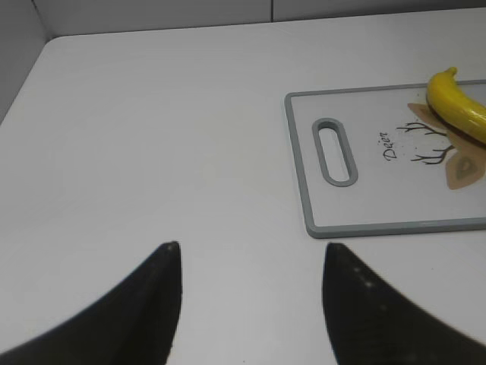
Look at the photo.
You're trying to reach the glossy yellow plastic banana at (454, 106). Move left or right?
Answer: Right.
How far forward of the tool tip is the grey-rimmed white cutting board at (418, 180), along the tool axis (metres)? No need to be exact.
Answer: 0.28 m.
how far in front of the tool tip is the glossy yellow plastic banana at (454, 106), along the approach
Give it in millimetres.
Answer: 344 mm.
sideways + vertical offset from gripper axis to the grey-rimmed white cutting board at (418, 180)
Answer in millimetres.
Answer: Right: 187 mm and down: 81 mm.
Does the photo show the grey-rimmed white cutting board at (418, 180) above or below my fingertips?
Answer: Above.
